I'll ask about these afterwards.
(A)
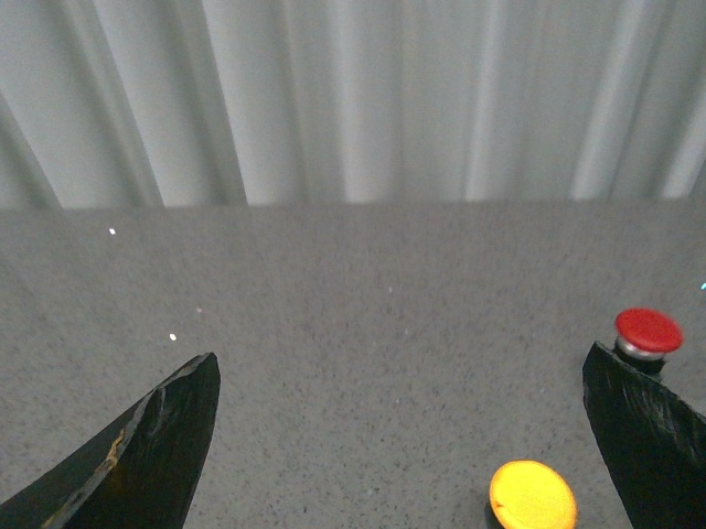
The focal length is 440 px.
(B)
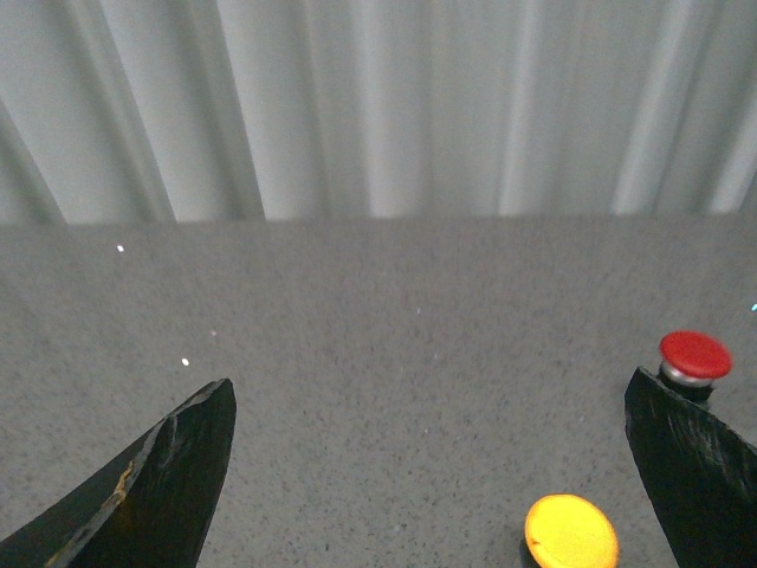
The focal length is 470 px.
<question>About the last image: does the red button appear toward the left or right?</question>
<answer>right</answer>
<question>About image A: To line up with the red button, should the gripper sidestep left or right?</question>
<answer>right</answer>
